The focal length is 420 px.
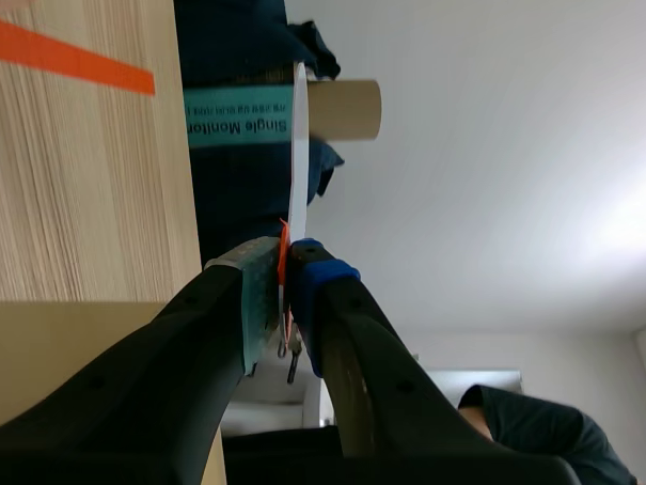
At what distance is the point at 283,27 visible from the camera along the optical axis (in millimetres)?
479

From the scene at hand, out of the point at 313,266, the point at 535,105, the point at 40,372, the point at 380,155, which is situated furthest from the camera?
the point at 380,155

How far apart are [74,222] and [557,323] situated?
7.857 feet

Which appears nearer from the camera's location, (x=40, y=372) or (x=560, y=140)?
(x=40, y=372)

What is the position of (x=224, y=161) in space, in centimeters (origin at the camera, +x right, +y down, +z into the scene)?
(-11.2, -9.2, 48.0)

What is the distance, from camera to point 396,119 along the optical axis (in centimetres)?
107.2

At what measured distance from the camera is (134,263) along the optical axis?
0.324 metres

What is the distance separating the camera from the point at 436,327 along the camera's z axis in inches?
89.91

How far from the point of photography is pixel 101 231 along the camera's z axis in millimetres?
285

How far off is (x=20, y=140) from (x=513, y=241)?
1.576 metres

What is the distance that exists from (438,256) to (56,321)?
159.2 centimetres

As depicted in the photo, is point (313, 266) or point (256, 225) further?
point (256, 225)

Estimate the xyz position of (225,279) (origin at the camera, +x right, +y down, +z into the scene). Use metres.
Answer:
(-0.022, 0.008, 0.097)

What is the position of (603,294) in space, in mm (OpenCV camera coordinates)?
(1270, 234, 1858)

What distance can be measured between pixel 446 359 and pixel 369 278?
886mm

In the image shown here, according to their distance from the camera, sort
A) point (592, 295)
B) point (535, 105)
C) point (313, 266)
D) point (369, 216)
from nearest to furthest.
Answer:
point (313, 266) → point (535, 105) → point (369, 216) → point (592, 295)

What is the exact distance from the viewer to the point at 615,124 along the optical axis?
104.8 centimetres

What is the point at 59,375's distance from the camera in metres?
0.136

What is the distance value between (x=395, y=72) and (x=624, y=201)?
0.900 metres

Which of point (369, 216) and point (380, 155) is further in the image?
point (369, 216)

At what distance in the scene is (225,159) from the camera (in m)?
0.479

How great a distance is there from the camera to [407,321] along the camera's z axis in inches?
88.02

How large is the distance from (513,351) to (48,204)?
8.227ft
